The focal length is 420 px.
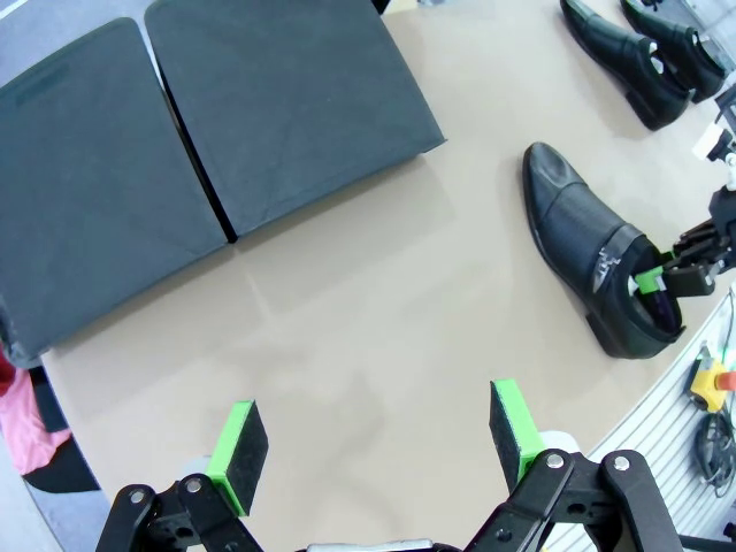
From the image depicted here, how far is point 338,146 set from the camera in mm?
351

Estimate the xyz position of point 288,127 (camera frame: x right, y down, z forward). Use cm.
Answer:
(-7.0, -13.4, 34.0)

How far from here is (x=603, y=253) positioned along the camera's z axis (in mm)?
379

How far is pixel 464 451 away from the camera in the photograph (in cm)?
38.8

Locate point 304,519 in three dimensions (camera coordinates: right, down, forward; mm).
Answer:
(-62, 224, 350)

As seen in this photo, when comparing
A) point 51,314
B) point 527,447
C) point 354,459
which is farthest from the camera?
point 354,459

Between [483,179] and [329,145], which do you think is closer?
[329,145]

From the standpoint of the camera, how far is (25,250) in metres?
0.276

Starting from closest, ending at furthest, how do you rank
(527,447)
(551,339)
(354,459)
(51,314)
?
(527,447)
(51,314)
(354,459)
(551,339)

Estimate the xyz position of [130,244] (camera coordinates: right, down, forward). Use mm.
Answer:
(-197, -31, 305)

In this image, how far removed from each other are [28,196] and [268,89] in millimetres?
239

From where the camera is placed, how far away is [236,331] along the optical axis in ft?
1.227

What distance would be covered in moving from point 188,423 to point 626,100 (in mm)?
740

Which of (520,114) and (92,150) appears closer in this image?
(92,150)

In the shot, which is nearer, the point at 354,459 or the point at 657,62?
the point at 354,459

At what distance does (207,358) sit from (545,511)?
34.4cm

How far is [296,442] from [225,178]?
0.242 metres

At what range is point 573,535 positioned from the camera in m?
0.520

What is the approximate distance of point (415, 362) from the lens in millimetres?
397

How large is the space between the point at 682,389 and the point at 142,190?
0.874 meters

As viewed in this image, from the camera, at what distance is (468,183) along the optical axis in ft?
1.462

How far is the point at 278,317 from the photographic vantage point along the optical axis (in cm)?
38.3

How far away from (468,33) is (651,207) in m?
0.356
